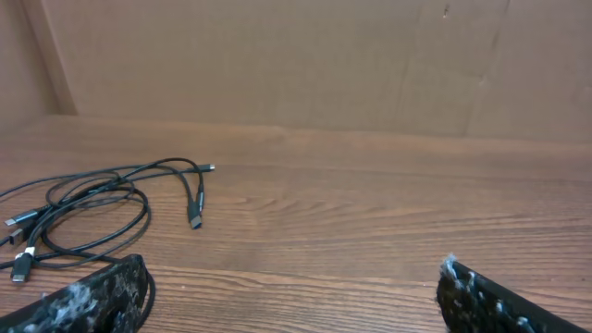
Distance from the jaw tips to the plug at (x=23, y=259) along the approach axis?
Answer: 14.6 centimeters
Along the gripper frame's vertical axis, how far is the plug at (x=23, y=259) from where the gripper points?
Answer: 13.2 centimeters down
